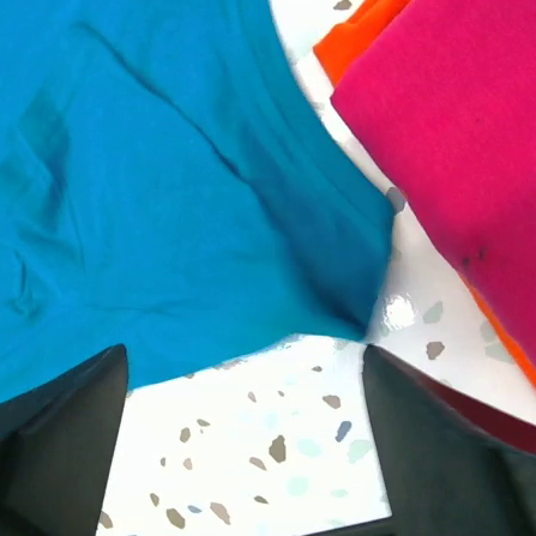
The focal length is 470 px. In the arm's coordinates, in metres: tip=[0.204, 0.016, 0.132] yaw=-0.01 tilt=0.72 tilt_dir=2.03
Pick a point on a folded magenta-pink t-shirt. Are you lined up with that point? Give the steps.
Folded magenta-pink t-shirt: at (504, 180)
Going straight down, the gripper lands at: (328, 277)
Error right in the picture ≈ 0.075 m
Error up in the picture ≈ 0.054 m
Picture right, in the arm's axes = (cos(yaw), sin(yaw)) = (cos(-0.01), sin(-0.01)) = (1.000, -0.010)
Picture up, in the arm's axes = (-sin(yaw), cos(yaw)) = (0.010, 1.000)
Move = error right * picture right + error up * picture up = 0.075 * (1.000, -0.010) + 0.054 * (0.010, 1.000) = (0.076, 0.053) m
New position = tip + move = (0.204, 0.016) + (0.076, 0.053) = (0.280, 0.069) m
Length of the move = sqrt(0.076^2 + 0.053^2) = 0.093 m
Lined up (within 0.02 m)? 0.093 >= 0.02, so no
